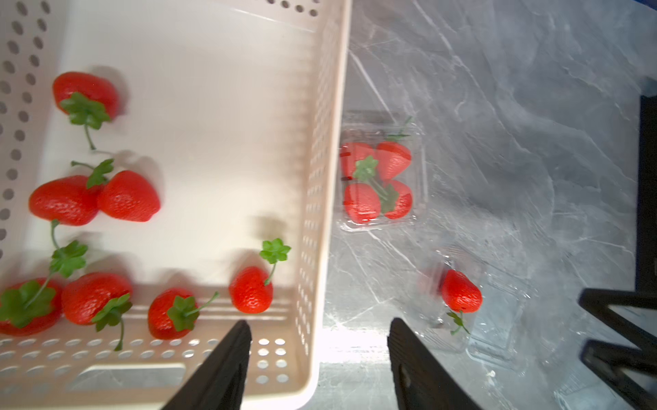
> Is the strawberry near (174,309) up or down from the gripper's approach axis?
down
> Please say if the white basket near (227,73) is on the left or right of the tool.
left
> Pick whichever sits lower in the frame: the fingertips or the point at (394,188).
the fingertips
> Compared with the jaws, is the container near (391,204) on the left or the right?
right
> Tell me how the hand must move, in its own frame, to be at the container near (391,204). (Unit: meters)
0.071 m to the right, 0.021 m down, 0.148 m forward
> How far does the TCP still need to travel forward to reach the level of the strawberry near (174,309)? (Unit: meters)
0.071 m
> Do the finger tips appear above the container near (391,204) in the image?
no
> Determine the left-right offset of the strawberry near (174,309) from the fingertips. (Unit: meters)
0.124 m to the left
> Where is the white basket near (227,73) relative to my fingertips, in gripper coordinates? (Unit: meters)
0.100 m to the left, 0.092 m up, 0.209 m forward
